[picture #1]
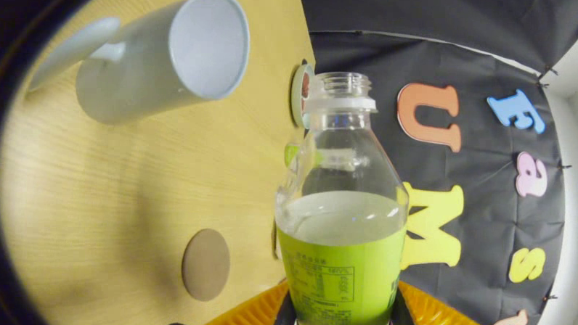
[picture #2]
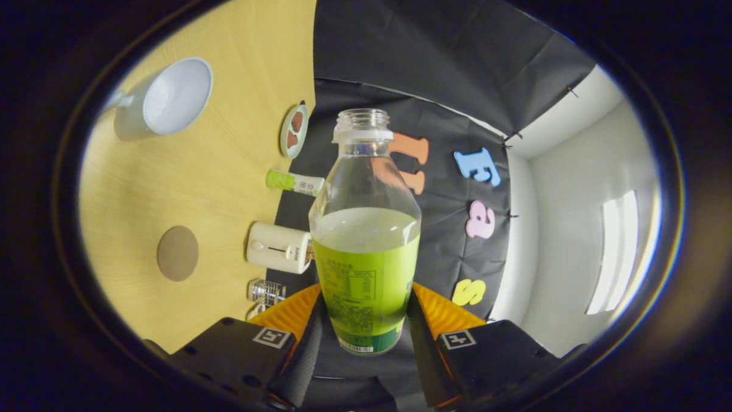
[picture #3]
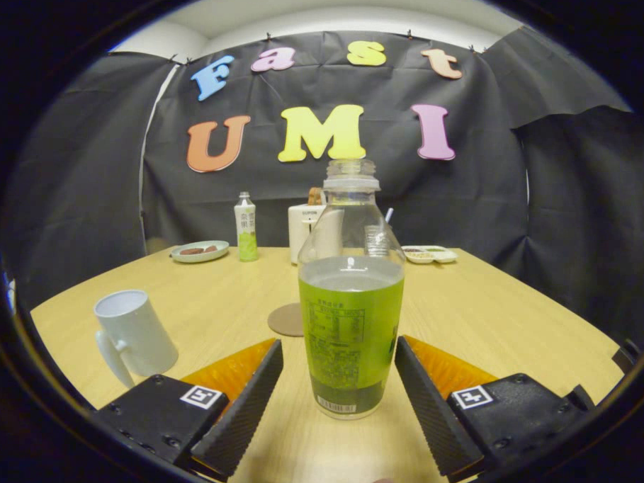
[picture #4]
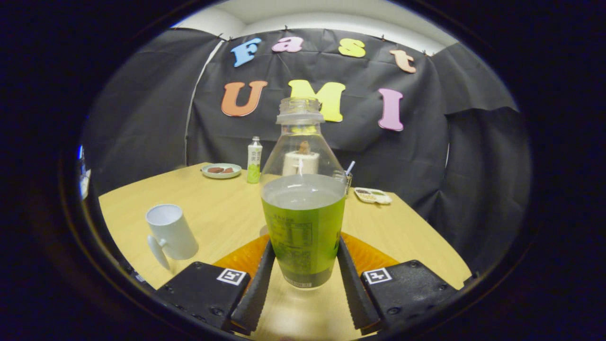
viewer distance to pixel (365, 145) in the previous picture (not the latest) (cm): 78.3
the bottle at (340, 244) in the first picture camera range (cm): 8.3
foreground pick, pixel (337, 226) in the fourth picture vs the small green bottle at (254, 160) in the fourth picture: pixel (337, 226) in the fourth picture
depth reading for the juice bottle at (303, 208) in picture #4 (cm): 9.1
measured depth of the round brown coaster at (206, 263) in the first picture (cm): 30.8
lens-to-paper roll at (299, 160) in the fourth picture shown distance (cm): 9.6
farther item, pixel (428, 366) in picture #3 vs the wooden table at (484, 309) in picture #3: wooden table at (484, 309) in picture #3
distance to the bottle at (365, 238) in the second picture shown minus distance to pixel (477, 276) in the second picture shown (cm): -83.8
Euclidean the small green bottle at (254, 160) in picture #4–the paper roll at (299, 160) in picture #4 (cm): 55.1
